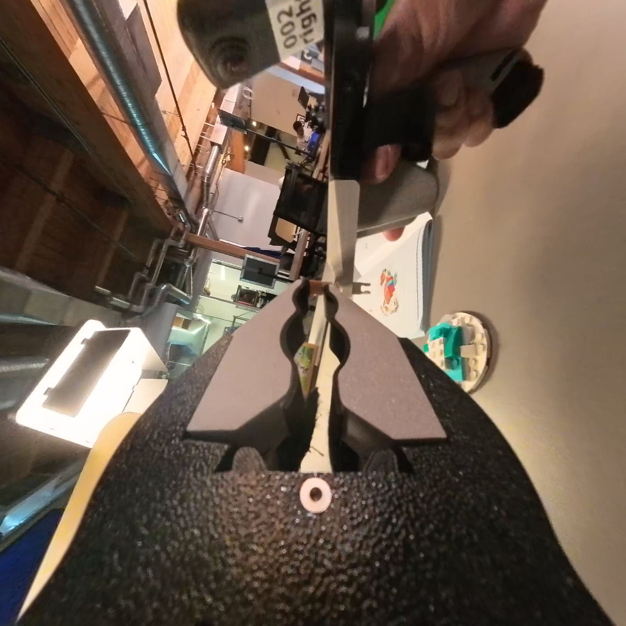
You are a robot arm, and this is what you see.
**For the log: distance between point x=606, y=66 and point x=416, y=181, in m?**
0.129 m

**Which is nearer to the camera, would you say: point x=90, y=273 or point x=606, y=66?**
point x=606, y=66

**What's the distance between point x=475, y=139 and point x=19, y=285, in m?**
3.220 m

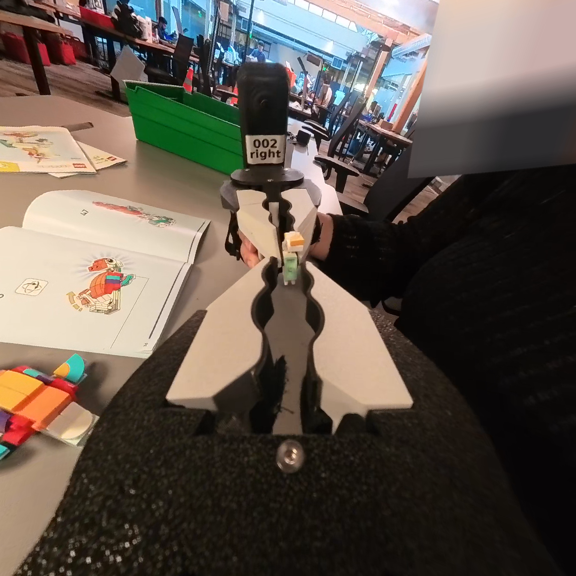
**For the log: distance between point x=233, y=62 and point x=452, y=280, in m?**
6.174 m

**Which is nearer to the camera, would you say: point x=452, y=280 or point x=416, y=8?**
point x=452, y=280

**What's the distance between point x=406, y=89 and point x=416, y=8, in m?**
1.112 m

